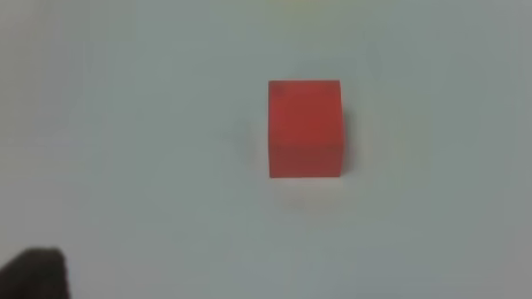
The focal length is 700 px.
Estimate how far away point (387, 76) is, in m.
0.437
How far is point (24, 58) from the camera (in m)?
0.442
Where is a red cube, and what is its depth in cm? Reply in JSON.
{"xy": [304, 128], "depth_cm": 36.7}
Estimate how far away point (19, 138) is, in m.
0.406
